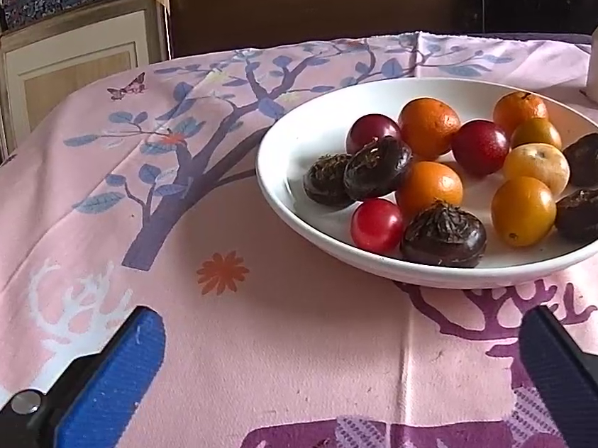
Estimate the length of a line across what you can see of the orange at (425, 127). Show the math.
Actual size ≈ 4.2 cm
Endpoints: (398, 116), (453, 139)
Size in the image = √((453 − 398)² + (139 − 116)²) = 60 px
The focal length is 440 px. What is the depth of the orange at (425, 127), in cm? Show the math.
Depth = focal length × actual size / size in the image = 440 × 4.2 / 60 = 30.8 cm
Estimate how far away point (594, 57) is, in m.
0.393
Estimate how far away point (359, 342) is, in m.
0.199
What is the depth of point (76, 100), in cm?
51.2
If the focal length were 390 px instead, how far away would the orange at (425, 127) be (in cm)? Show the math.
Depth = focal length × actual size / size in the image = 390 × 4.2 / 60 = 27.3 cm
